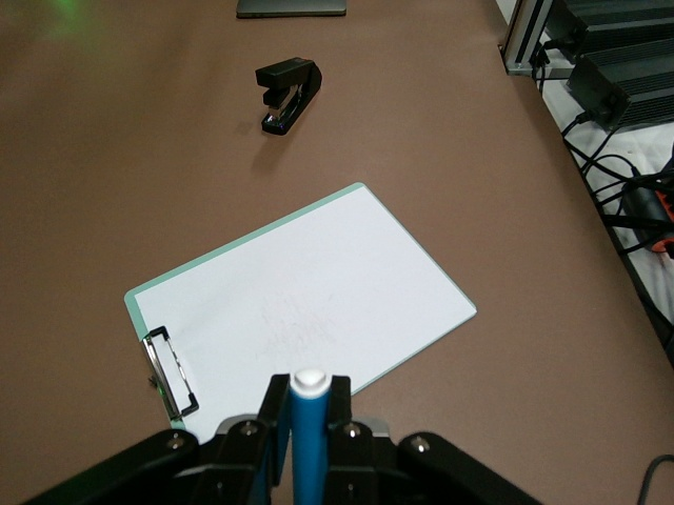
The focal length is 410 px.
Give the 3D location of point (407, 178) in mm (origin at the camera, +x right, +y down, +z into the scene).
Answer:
(89, -100, 536)

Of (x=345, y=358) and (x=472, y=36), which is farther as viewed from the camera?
(x=472, y=36)

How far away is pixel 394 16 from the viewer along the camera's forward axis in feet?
2.56

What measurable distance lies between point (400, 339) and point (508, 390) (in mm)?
110

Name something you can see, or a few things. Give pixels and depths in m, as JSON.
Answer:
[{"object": "blue marker", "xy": [310, 443], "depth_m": 0.141}]

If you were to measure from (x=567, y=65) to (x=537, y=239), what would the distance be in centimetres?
40.3

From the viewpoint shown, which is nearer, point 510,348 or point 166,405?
point 166,405

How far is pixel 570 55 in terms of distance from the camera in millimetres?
692

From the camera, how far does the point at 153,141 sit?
1.903 feet

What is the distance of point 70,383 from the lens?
1.266 feet

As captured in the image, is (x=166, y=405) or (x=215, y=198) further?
(x=215, y=198)

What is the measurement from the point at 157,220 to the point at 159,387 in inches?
8.35

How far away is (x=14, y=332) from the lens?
41.5 cm

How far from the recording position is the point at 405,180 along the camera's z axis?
0.53m

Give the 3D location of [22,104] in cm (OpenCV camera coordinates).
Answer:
(-49.6, -23.4, 63.2)

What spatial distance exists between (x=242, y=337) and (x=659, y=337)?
1.400 feet

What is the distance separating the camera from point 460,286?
1.453ft

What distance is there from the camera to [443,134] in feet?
1.92
